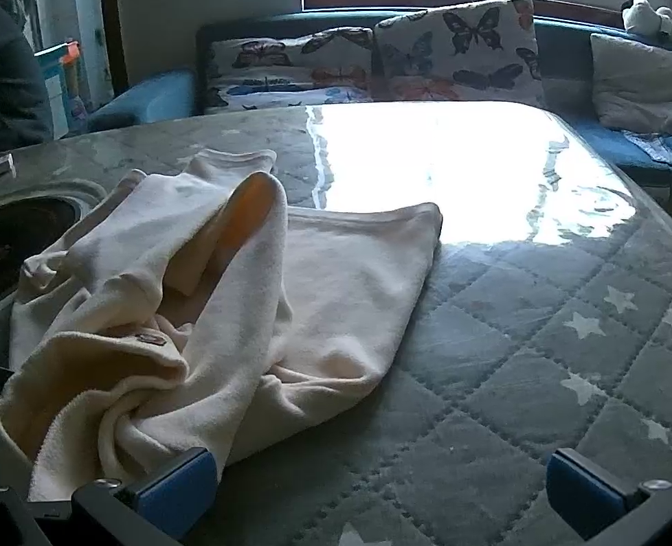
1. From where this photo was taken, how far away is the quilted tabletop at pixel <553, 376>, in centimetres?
23 cm.
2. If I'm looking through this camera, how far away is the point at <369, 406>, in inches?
9 in.
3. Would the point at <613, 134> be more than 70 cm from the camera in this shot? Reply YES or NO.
YES.
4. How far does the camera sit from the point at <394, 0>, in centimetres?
220 cm.
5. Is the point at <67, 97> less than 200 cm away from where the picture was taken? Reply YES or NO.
NO.
